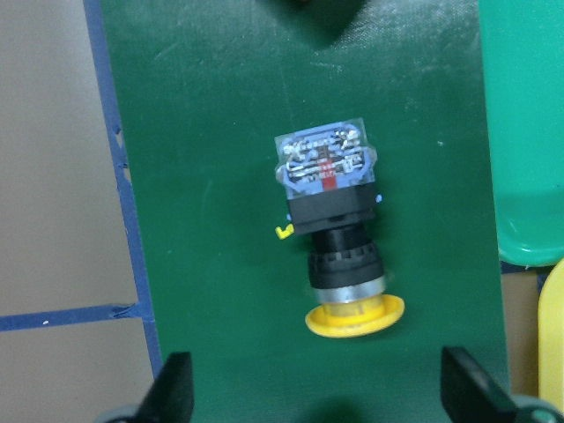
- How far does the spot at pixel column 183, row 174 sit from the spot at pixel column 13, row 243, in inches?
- ~6.1 in.
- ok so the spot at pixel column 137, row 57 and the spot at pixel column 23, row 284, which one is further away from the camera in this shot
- The spot at pixel column 23, row 284.
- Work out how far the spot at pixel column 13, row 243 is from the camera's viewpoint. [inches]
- ~10.0 in.
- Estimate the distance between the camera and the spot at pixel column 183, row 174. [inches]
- ~6.7 in.
